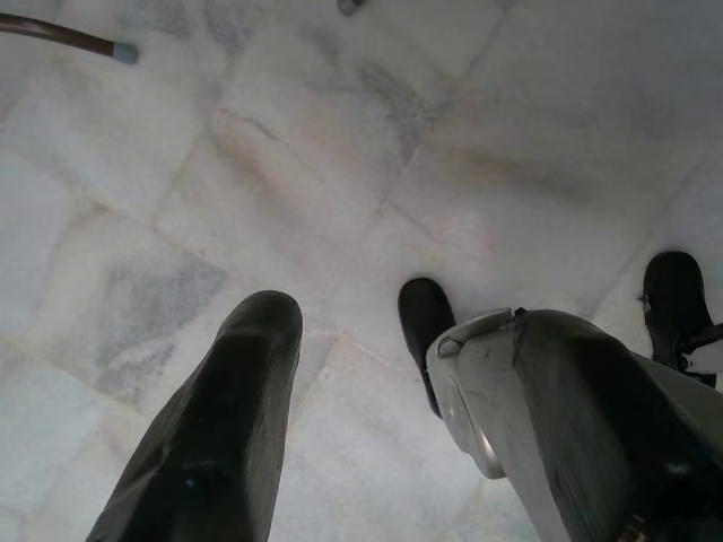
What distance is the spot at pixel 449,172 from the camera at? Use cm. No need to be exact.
63cm

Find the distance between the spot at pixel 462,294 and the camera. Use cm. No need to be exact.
64cm

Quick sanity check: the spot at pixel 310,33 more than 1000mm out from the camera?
no

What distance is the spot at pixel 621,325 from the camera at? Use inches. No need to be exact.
24in

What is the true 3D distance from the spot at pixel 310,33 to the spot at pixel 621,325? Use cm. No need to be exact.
58cm

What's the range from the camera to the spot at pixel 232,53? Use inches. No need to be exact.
25in

